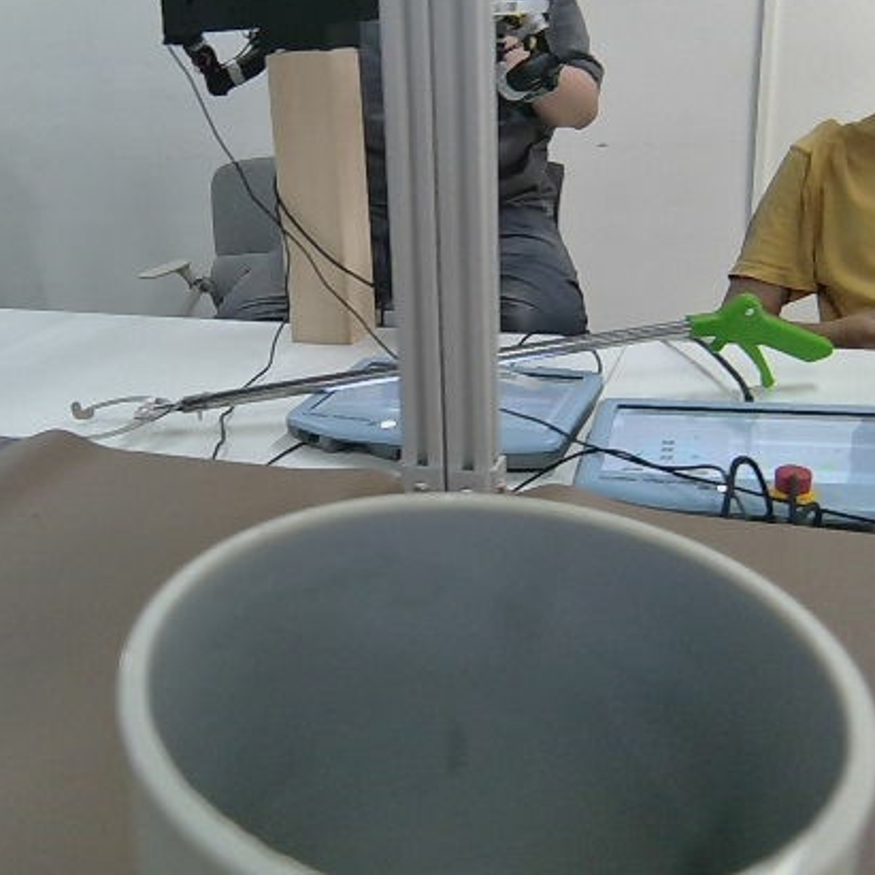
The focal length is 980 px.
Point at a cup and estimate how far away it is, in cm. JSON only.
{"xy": [443, 682], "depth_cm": 14.9}
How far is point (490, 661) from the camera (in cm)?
14.7
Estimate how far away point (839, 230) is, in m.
1.455
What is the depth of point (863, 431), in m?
0.906
